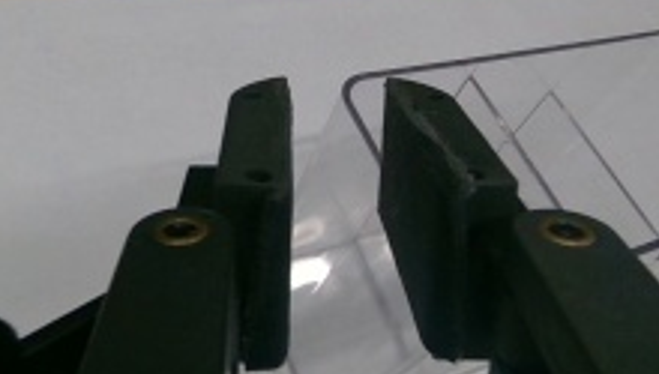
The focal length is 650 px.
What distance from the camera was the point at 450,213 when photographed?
0.264 ft

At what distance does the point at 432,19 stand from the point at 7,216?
0.752ft

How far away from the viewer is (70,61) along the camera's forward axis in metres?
0.26

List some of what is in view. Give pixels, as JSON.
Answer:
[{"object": "clear box", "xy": [558, 142]}]

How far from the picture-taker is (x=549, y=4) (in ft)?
1.24

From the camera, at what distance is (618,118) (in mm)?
223

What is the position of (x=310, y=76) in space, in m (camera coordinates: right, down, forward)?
(-0.009, -0.051, 0.295)

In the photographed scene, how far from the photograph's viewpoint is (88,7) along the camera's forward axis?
0.28 meters

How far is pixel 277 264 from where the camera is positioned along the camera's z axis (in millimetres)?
79

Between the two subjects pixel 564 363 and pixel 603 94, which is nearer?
pixel 564 363

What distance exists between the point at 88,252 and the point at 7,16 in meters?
0.12

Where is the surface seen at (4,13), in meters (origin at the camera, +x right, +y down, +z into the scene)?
(-0.139, -0.074, 0.263)

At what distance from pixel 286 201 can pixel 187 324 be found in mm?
22

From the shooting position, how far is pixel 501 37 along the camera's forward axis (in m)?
0.35

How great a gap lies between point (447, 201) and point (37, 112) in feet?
0.68

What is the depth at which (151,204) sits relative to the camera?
9.31 inches

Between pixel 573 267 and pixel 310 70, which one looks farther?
pixel 310 70
